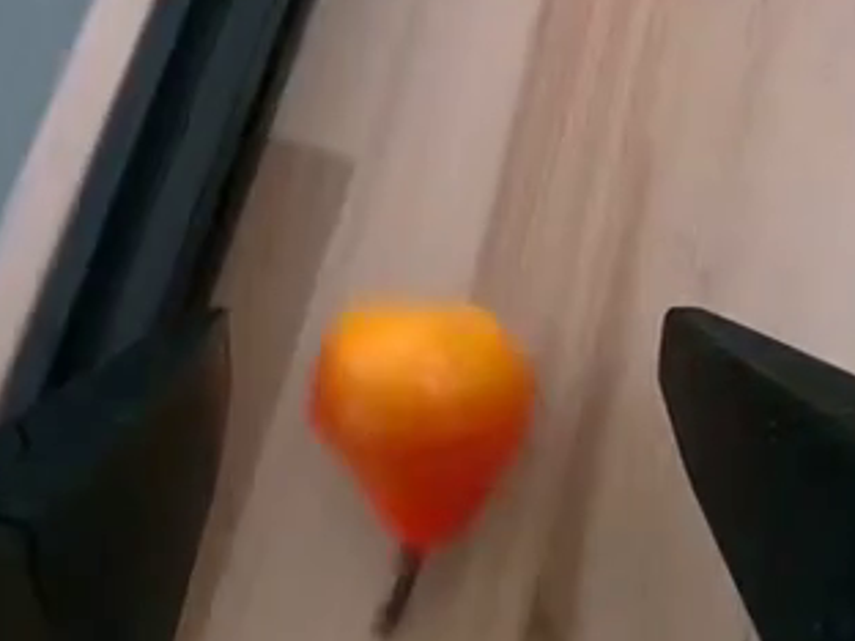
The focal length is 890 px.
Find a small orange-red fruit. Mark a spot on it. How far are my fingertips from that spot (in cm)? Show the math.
Where the fingertips would meet: pixel (454, 355), depth ~ 11.0 cm
Small orange-red fruit: pixel (423, 417), depth ~ 10.9 cm
Forward = object depth - fingertip depth = 10.9 - 11.0 = -0.1 cm
Right of the fingertips ~ -0.4 cm
Down from the fingertips ~ 0.8 cm
Straight-line distance = sqrt(forward**2 + right**2 + down**2) = sqrt((-0.1)**2 + (-0.4)**2 + 0.8**2) = 0.9 cm
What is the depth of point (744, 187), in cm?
13.9
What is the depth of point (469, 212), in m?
0.142
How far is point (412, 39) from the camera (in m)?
0.152
